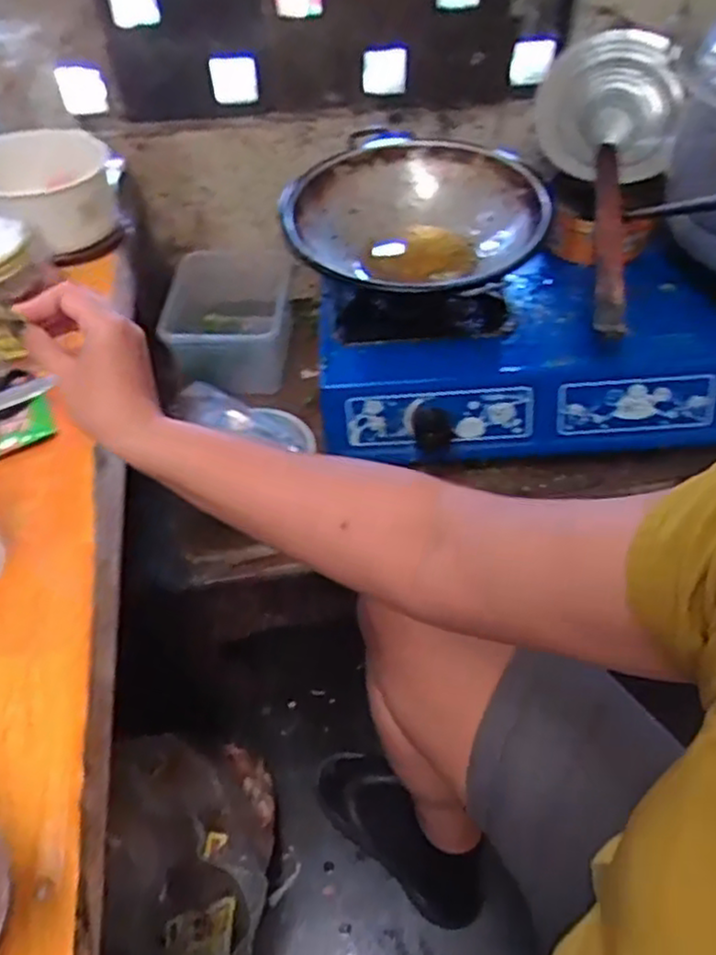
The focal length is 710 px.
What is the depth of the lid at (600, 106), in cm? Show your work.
Opposite edges: (622, 29), (622, 185)
Physical size ≈ 19.7 cm
Size in pixels = 185 - 29 = 156 px
Distance = focal length · physical size / size in pixels = 710 · 19.7 / 156 = 89.7 cm
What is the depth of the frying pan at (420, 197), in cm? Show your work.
Opposite edges: (278, 215), (552, 215)
Physical size ≈ 33.2 cm
Size in pixels = 552 - 278 = 274 px
Distance = focal length · physical size / size in pixels = 710 · 33.2 / 274 = 86.0 cm
